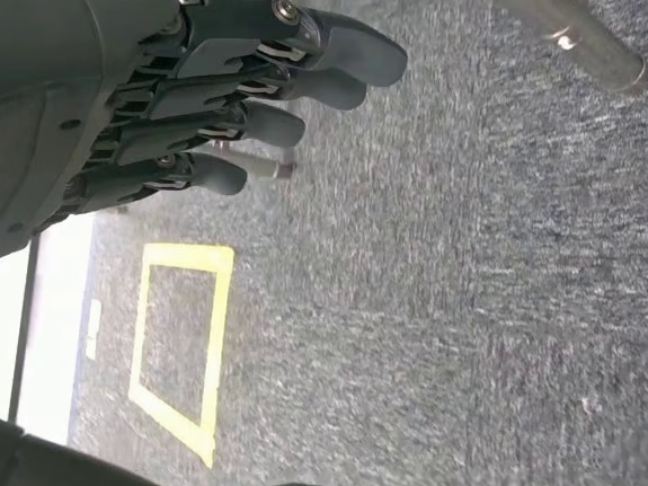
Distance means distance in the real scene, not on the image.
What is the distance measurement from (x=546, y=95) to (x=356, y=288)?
1.215 feet

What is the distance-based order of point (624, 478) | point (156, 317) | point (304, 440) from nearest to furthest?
point (624, 478), point (304, 440), point (156, 317)

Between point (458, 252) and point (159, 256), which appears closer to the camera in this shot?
point (458, 252)

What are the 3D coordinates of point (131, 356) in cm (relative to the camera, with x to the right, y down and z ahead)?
(-55.6, 32.8, 136.6)

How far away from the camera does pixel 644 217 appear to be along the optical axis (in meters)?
0.501

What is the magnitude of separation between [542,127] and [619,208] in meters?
0.126

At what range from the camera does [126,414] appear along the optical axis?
1357 millimetres

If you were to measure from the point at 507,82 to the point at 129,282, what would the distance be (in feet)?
3.915

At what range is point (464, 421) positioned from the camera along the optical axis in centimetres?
62.1

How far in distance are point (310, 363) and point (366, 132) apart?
1.295 ft

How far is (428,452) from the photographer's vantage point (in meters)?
0.653

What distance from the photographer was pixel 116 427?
1.401 metres

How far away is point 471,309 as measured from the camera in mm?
626

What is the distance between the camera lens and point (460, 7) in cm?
67.3

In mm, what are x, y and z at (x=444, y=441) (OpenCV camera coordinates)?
(153, 254, 637)

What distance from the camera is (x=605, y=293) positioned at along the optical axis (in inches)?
20.47

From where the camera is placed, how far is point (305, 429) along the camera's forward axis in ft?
2.698

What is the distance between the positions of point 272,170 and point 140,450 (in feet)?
2.845

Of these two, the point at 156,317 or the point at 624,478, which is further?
the point at 156,317

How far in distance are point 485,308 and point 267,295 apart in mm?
441

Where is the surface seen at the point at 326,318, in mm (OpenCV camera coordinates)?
(2, 125, 811)

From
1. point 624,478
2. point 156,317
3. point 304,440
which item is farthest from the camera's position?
point 156,317

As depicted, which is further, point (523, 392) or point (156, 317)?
point (156, 317)
